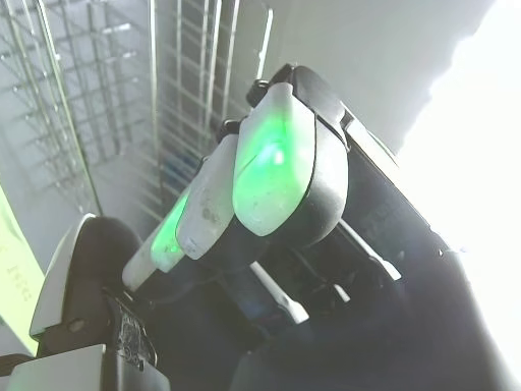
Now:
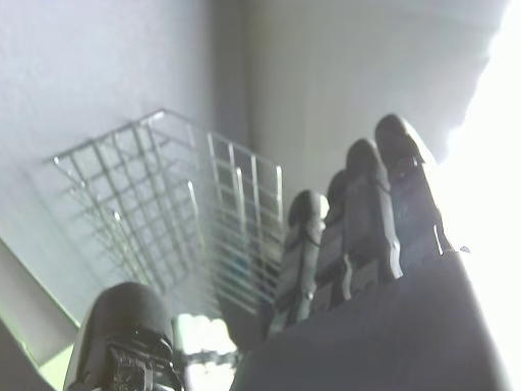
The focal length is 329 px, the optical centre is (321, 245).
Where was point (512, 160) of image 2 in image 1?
[511, 85]
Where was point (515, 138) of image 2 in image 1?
out of view
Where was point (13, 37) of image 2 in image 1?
out of view
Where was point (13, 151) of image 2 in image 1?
out of view
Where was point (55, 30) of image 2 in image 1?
out of view
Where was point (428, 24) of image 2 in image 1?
out of view
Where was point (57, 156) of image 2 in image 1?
out of view
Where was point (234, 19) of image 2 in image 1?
out of view
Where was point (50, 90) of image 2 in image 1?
out of view
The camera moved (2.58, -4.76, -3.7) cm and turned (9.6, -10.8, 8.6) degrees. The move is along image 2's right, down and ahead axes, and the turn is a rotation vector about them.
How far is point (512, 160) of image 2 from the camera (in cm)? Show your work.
In image 1: (511, 85)
Lens distortion: small
Without the rotation = (511, 85) rotated by (-9.6, 10.8, -8.6) degrees = (560, 101)
Disparity in y = 101 − 160 = -59 px
Pixels from centre = 101 − 245 = -144 px
Depth = (focal length × move down − pixels from centre × move ahead) / disparity = (329 × (-4.76) − (-144) × (-3.7)) / (-59) = (-1566.04 − 532.8) / (-59) = -2098.84 / (-59) = 35.6 cm
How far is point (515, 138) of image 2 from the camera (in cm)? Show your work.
In image 1: out of view, so can't triangulate
Estimated depth ≈ 33.7 cm
